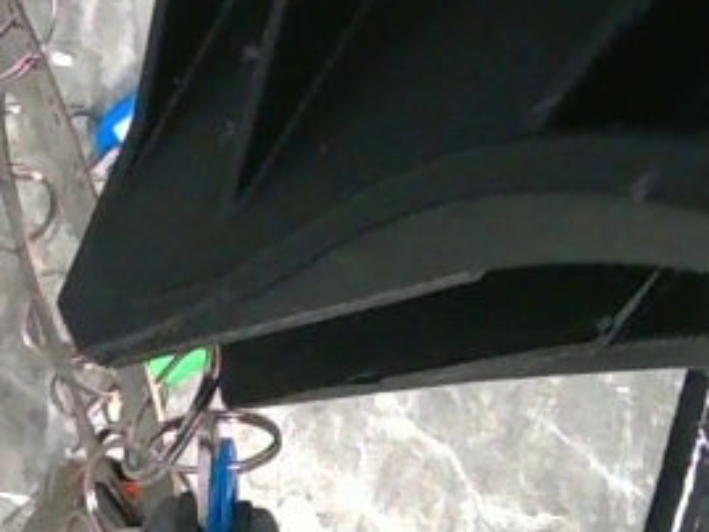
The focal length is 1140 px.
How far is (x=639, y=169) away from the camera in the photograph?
7.8 cm

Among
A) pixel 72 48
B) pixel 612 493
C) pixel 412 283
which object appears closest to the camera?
pixel 412 283

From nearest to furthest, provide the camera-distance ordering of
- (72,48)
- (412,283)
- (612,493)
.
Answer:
1. (412,283)
2. (72,48)
3. (612,493)

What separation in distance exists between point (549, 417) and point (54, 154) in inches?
6.94

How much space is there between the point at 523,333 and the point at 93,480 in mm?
187

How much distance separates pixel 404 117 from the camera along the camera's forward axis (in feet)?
0.347

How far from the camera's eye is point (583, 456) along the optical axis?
37.6 cm

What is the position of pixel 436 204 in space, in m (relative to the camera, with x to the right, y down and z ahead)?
(0.006, -0.005, 0.092)

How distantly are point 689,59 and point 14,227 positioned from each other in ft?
0.766

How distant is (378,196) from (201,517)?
0.052 meters

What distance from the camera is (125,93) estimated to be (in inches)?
11.92

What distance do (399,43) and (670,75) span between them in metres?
0.029

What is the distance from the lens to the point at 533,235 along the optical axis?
91 millimetres

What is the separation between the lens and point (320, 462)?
13.19 inches

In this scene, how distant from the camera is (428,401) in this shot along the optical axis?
0.349 m

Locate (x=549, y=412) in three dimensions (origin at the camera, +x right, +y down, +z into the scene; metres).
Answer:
(0.062, 0.048, 0.368)

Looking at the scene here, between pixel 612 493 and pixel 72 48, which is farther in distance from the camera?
pixel 612 493

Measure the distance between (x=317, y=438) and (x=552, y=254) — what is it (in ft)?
0.811

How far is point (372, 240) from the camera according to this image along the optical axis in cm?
10.1

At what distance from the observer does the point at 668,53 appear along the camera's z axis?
0.287 feet

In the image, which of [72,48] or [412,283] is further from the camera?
[72,48]

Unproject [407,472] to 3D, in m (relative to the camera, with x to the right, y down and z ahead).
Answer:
(0.016, 0.064, 0.348)

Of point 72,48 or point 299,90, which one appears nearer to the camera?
point 299,90
